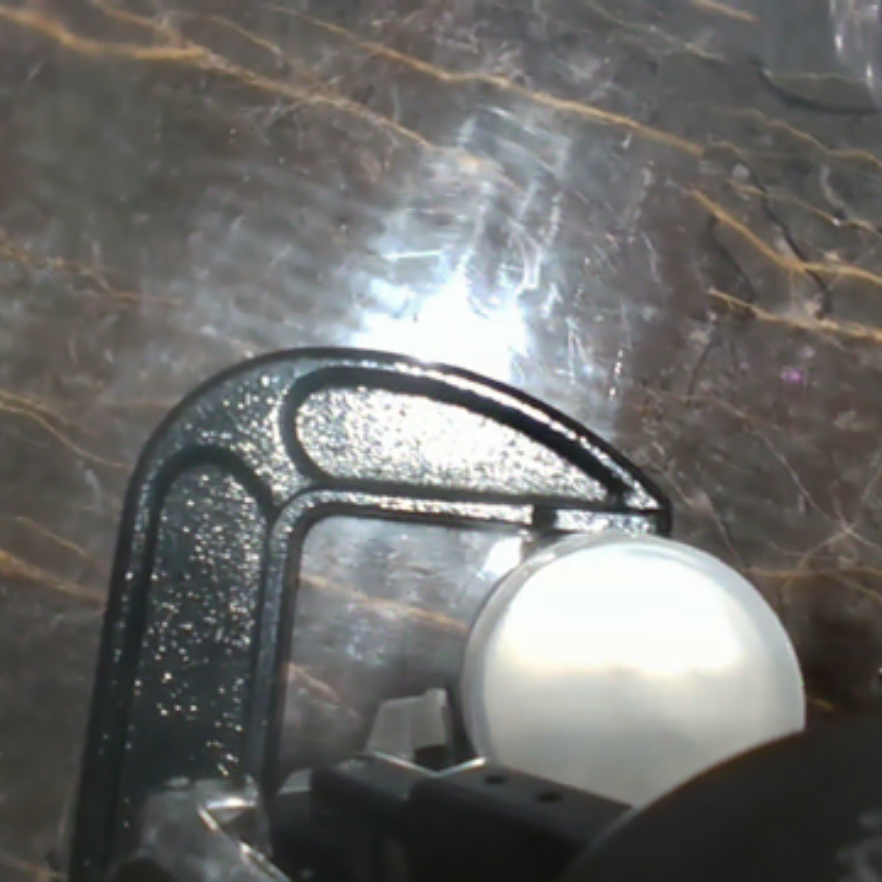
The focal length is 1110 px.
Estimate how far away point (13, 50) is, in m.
0.304
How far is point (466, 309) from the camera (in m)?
0.305
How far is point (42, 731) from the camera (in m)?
0.291
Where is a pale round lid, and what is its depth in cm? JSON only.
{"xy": [628, 670], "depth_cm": 21.1}
